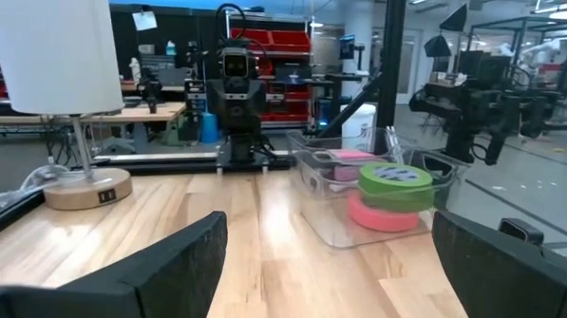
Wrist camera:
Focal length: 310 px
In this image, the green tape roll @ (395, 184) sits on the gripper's right.
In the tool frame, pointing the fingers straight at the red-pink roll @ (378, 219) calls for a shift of 10.5 centimeters right and 18.4 centimeters down.
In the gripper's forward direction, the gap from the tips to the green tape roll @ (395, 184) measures 35.3 centimeters.
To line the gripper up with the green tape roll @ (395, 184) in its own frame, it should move 12.9 centimeters right and 12.6 centimeters down.
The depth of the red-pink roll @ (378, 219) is 49.6 centimeters.
